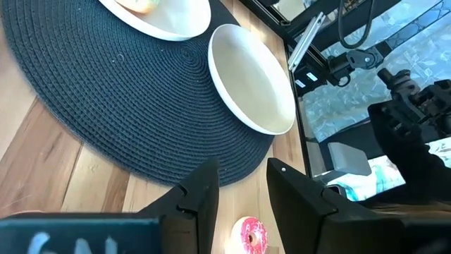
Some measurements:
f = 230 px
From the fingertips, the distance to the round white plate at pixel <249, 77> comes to 32.1 cm.
